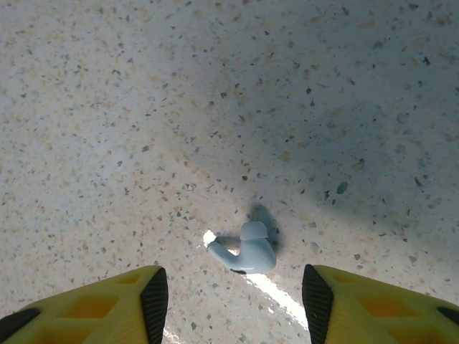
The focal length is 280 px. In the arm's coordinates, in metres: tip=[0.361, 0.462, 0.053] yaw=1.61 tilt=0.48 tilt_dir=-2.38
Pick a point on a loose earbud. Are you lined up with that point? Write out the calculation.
Loose earbud: pixel (249, 251)
Spot straight below the gripper: (258, 246)
Gap right in the picture ≈ -0.003 m
Gap up in the picture ≈ -0.002 m
Picture right, in the arm's axes = (cos(yaw), sin(yaw)) = (cos(1.61), sin(1.61)) = (-0.039, 0.999)
Picture up, in the arm's axes = (-sin(yaw), cos(yaw)) = (-0.999, -0.039)
Move = gap right × picture right + gap up × picture up = -0.003 × (-0.039, 0.999) + (-0.002) × (-0.999, -0.039) = (0.002, -0.003) m
New position = tip + move = (0.361, 0.462) + (0.002, -0.003) = (0.363, 0.459) m
Length of the move = √(0.002² + (-0.003)²) = 0.004 m
Lined up (within 0.02 m)? 0.004 < 0.02, so yes
